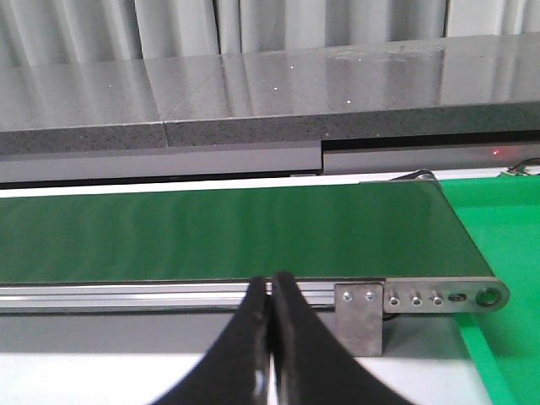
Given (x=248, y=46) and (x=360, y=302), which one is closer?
(x=360, y=302)

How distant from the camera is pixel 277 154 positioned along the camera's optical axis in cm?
53.9

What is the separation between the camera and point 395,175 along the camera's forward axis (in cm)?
52.5

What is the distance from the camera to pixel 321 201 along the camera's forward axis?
0.364m

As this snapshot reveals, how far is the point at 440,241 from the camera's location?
0.973 feet

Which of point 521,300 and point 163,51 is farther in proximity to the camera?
point 163,51

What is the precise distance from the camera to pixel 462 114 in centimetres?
49.0

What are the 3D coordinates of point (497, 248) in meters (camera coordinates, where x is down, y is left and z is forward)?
(0.049, -0.201, 0.374)

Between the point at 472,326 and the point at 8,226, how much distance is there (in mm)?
381

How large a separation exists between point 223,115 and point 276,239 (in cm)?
25.6

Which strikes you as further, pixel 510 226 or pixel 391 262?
pixel 510 226

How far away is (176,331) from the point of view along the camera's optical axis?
1.067 feet

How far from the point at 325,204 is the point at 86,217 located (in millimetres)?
214

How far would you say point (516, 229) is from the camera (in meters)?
0.394

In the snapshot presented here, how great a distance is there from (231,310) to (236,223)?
7.1cm

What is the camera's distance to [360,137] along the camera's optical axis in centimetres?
51.3

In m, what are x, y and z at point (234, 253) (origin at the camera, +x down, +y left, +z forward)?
(0.044, 0.029, 0.308)

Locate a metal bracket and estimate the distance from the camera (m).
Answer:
(364, 317), 0.274 m
